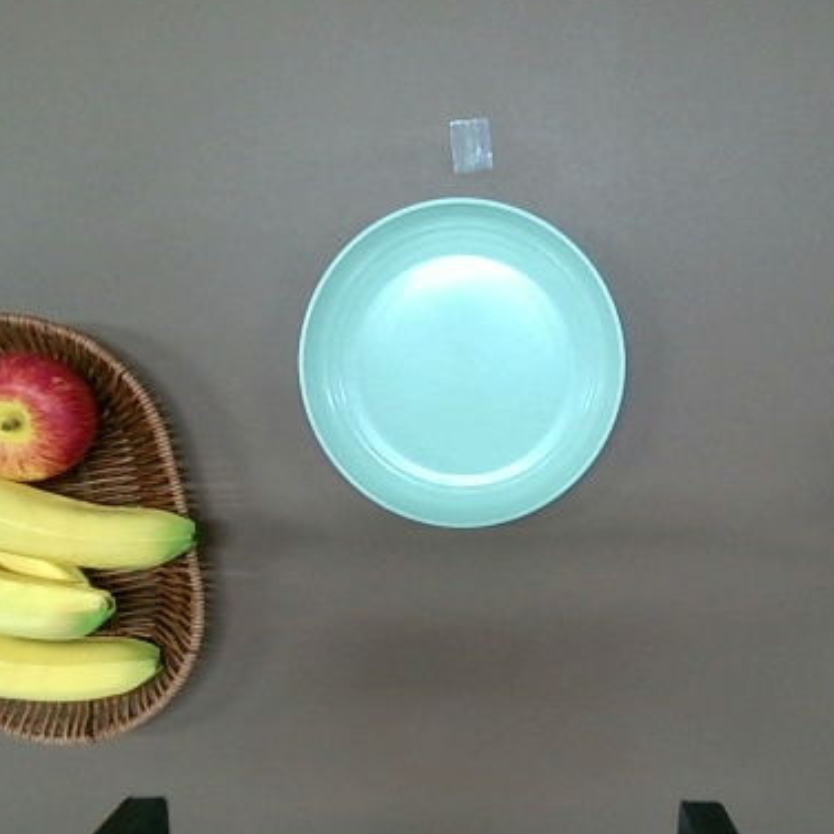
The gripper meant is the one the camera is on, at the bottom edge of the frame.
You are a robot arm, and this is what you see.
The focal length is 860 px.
* **lateral correction for the apple:** Left
* **Euclidean distance to the plate at x=462, y=362 from fingertips:** 15.8 in
* **forward reach from the jaw tips to the apple:** 13.2 in
